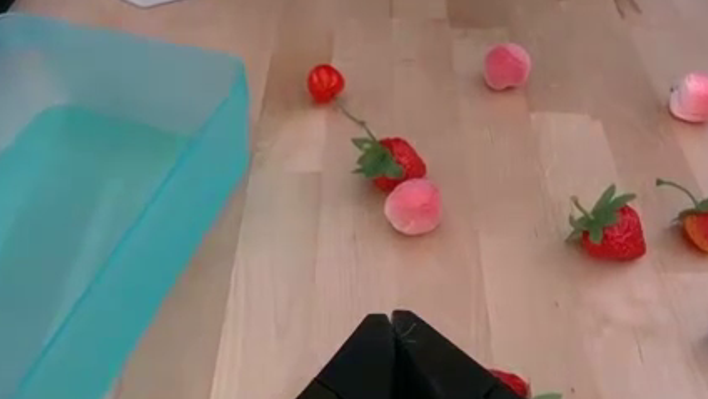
Input: If the arm carries something sideways from the pink berry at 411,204 to the strawberry at 608,229, which direction does it move across the picture, right or left? Answer in JSON.
Output: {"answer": "right"}
Input: Dragging a cursor across the photo from the right edge to the left edge, which would it pass first, the pink berry or the strawberry at 608,229? Answer in JSON.
Output: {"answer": "the strawberry"}
